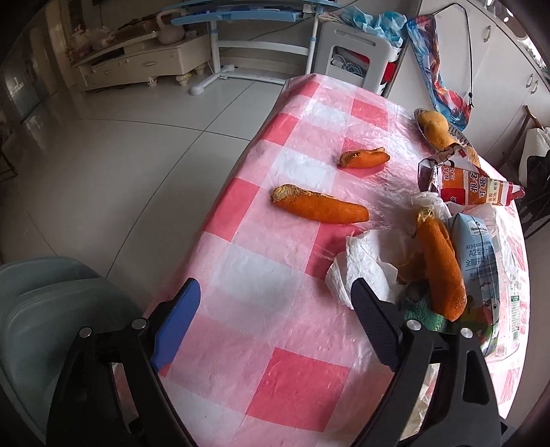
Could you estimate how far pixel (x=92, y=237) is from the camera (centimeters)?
57.5 centimeters
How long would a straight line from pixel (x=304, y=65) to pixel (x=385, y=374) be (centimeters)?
146.0 centimeters
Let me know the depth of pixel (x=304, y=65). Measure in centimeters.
105.8 centimeters
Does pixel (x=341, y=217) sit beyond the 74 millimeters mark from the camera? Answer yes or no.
yes
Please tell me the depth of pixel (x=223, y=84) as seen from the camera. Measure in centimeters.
105.6 centimeters
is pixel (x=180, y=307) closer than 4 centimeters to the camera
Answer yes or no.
no
